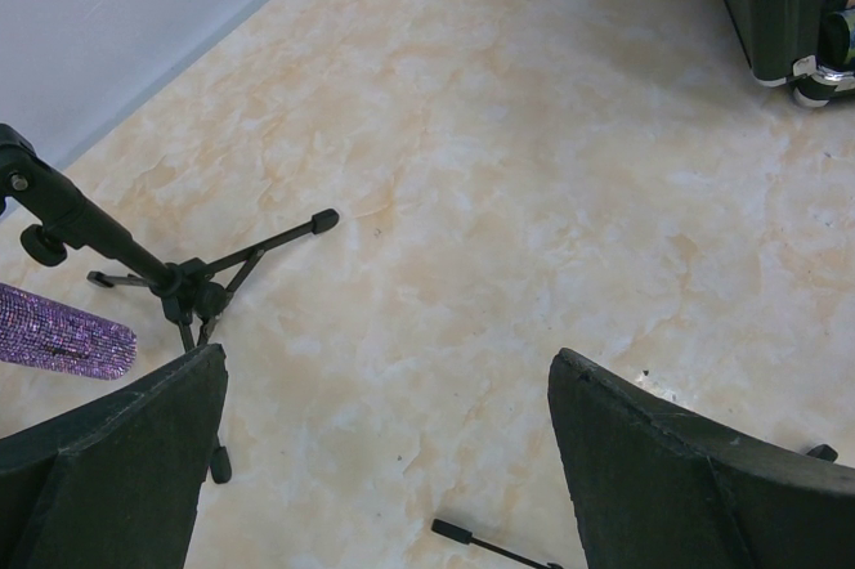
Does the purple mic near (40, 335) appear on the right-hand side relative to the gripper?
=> no
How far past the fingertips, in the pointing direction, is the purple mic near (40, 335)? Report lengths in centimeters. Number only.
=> 8.8
